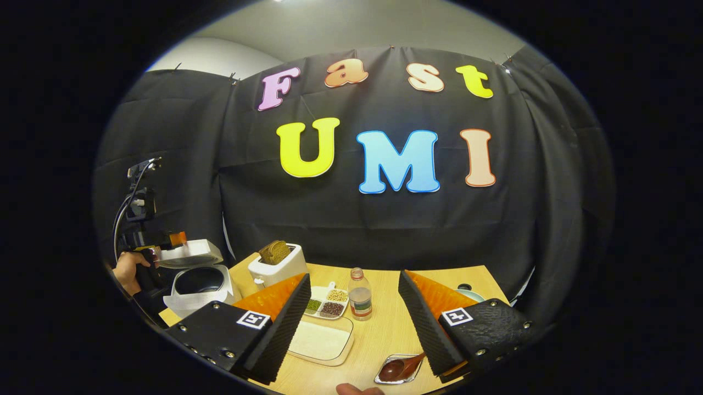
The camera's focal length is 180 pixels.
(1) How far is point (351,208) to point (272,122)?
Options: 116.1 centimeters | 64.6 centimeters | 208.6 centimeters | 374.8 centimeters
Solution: 64.6 centimeters
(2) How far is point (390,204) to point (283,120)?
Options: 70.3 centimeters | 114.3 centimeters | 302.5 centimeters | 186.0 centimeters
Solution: 70.3 centimeters
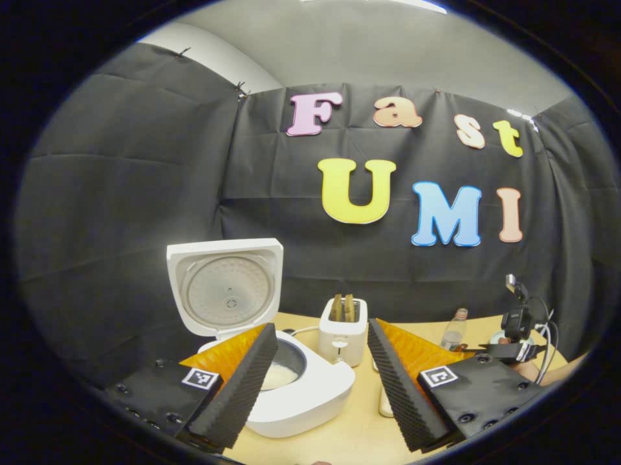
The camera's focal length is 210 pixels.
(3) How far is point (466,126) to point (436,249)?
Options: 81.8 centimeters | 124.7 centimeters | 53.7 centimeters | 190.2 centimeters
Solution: 81.8 centimeters
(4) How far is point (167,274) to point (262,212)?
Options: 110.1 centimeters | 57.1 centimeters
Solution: 57.1 centimeters
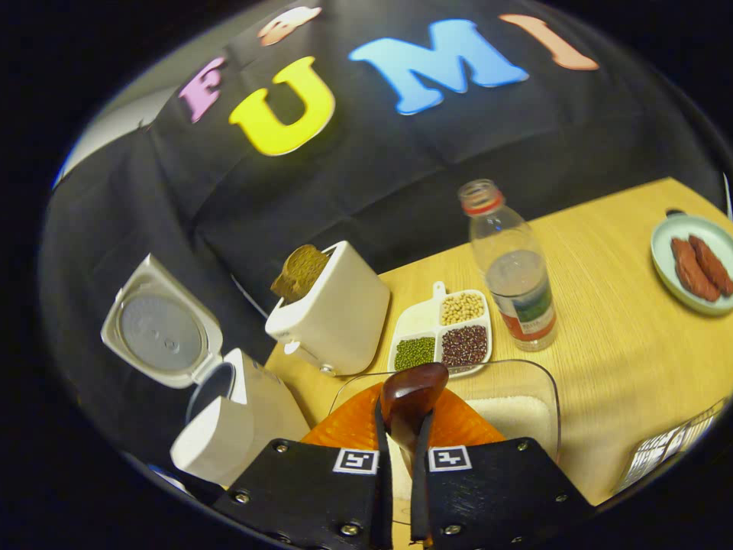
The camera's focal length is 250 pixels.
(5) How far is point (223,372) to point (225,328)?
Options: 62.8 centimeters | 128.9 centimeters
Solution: 62.8 centimeters
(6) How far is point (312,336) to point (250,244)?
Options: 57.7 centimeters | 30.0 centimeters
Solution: 57.7 centimeters
